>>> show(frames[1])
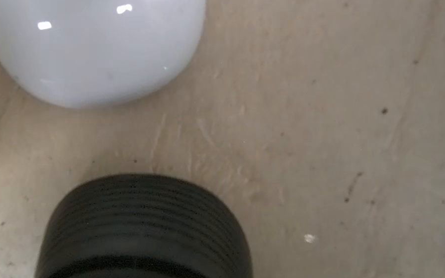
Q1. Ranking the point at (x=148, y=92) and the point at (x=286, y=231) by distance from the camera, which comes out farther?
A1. the point at (x=286, y=231)

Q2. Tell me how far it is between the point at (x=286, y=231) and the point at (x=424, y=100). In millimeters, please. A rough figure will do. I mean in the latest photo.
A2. roughly 54mm

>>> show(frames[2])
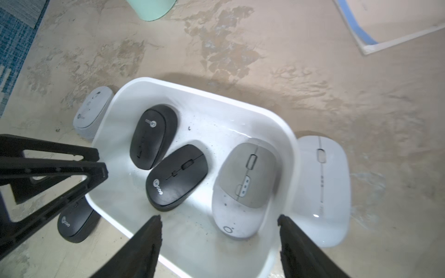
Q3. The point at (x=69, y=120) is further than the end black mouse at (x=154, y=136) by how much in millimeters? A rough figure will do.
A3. roughly 108mm

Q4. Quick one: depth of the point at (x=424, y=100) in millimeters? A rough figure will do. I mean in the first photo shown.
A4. roughly 116mm

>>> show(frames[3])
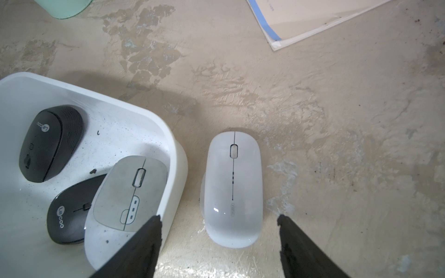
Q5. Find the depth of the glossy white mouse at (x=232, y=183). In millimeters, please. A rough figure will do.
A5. roughly 151mm

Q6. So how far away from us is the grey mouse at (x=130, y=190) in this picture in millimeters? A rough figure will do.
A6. roughly 153mm

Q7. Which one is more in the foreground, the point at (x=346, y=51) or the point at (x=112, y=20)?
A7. the point at (x=346, y=51)

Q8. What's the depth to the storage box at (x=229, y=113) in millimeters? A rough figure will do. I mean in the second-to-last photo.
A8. roughly 195mm

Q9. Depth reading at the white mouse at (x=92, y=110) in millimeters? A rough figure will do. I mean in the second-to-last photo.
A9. roughly 285mm

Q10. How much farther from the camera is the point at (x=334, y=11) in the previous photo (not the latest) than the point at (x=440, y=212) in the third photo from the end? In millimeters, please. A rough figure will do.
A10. 105mm

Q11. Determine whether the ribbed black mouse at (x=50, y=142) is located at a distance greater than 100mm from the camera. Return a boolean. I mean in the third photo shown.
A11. true

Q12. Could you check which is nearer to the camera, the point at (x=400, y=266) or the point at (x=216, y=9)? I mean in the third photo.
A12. the point at (x=400, y=266)

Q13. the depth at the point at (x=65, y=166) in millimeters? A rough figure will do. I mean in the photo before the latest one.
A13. roughly 133mm

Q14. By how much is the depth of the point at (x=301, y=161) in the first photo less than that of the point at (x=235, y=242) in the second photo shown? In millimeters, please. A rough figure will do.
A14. 83mm

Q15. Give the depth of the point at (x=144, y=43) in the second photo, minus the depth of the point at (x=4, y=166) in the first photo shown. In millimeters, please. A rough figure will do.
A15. 231mm

